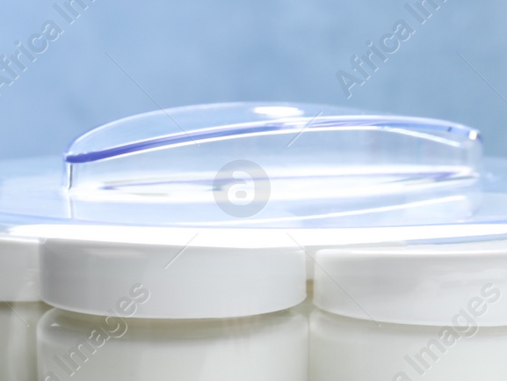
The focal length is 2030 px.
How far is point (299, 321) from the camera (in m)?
0.549
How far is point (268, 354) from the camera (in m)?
0.539
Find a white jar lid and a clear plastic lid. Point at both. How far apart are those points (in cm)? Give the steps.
White jar lid: at (172, 276), depth ≈ 52.5 cm
Clear plastic lid: at (272, 307), depth ≈ 53.6 cm
Difference across the image ≈ 2.6 cm
Depth difference = 53.6 - 52.5 = 1.1 cm
Total distance = √(difference across the image² + depth difference²) = √(2.6² + 1.1²) = 2.8 cm
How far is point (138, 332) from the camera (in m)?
0.530
